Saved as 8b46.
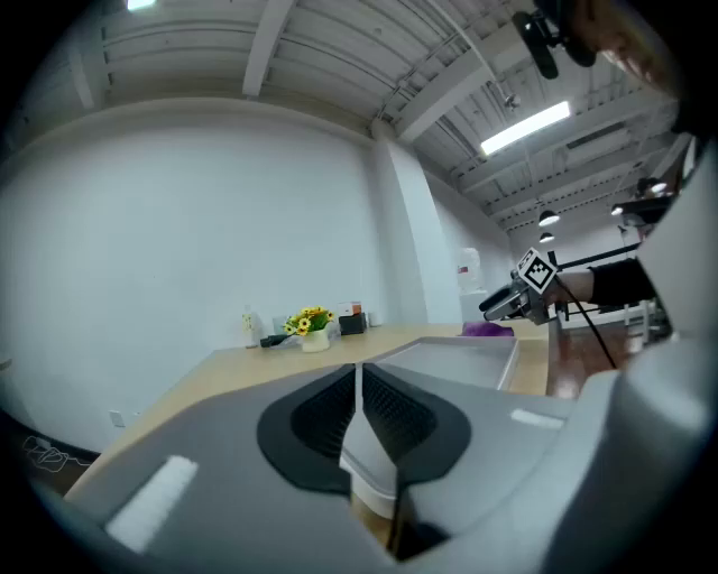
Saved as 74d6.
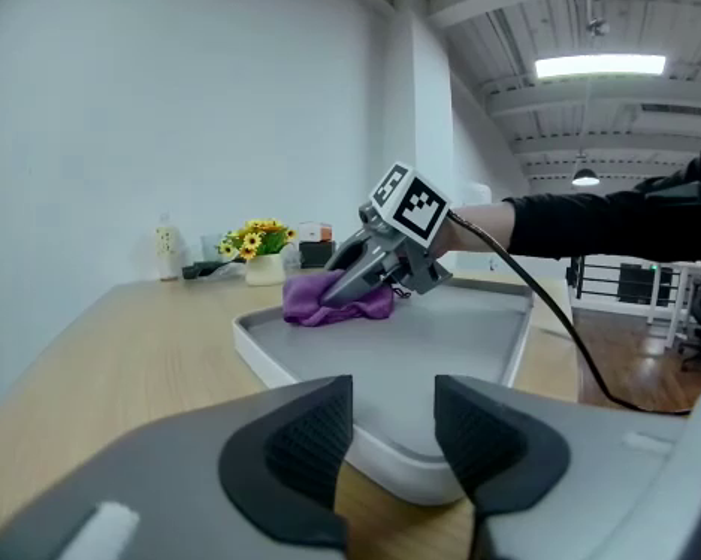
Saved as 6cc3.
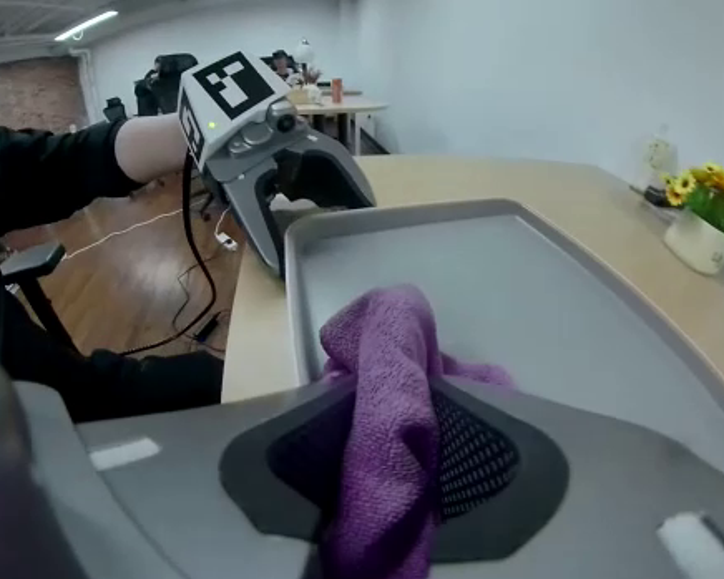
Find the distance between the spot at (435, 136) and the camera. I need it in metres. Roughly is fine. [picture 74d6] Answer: About 1.2 m.
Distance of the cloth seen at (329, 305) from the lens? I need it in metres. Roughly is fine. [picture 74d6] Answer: About 0.3 m.
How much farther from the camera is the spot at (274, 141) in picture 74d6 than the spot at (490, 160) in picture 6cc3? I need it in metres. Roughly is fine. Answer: 0.4 m.
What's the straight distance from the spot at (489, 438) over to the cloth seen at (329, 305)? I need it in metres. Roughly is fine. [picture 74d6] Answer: About 0.2 m.
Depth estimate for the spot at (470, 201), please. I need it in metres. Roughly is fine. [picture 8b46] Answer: About 3.1 m.
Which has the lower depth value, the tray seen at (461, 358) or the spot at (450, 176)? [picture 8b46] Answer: The tray seen at (461, 358).
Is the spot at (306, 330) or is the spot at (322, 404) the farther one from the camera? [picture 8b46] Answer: The spot at (306, 330).
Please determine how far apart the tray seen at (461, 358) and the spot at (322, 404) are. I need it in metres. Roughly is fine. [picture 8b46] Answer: About 0.3 m.
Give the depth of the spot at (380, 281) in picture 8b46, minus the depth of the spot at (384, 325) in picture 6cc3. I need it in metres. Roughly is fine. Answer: 1.2 m.
